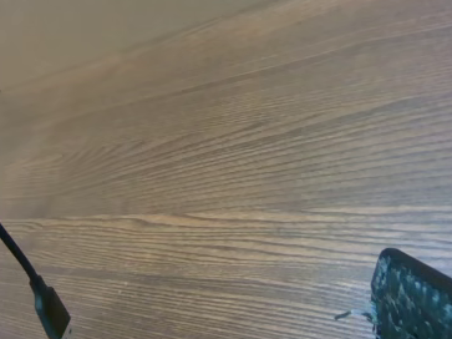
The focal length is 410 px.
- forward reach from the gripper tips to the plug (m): 0.076
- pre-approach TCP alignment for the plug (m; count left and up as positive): [0.066, -0.108]
